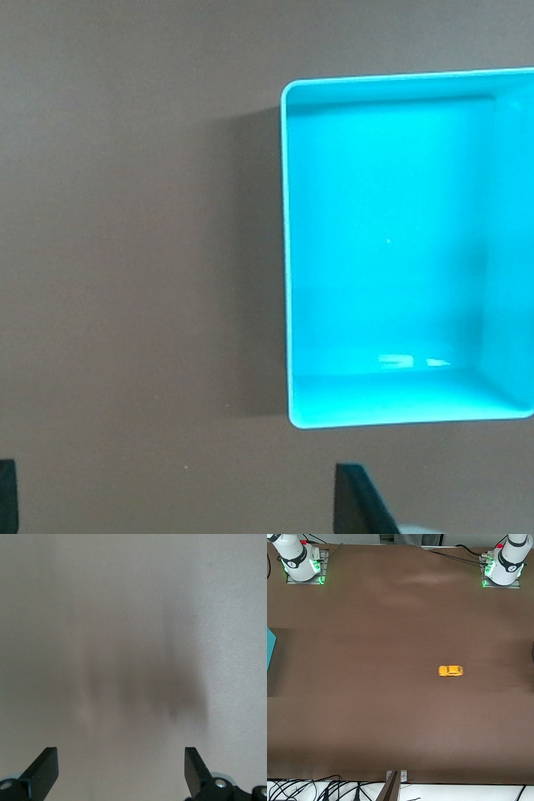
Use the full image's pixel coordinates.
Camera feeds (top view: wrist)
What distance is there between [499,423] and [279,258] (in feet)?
1.074

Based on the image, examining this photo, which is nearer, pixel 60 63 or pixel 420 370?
pixel 60 63

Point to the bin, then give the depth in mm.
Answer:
[418, 403], 566 mm

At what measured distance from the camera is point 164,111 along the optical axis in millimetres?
557

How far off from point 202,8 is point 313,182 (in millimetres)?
209

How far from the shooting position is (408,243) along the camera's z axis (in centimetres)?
60.6

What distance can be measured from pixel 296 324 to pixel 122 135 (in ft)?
0.914

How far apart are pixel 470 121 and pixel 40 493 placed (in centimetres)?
64.7

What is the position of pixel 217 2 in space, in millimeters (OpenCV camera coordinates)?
(-50, -265, 542)

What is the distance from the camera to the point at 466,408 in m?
0.552

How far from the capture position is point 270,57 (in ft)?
1.826

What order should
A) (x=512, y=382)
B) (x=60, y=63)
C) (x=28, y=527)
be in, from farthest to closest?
1. (x=28, y=527)
2. (x=512, y=382)
3. (x=60, y=63)

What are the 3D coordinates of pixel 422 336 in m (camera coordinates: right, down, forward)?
(0.174, 0.079, 0.628)

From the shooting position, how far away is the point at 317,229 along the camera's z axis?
23.45 inches

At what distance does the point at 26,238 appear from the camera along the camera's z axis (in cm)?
56.9

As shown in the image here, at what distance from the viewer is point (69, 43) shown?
0.537 m

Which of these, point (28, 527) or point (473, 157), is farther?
point (28, 527)

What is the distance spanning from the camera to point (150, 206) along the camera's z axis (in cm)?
57.5
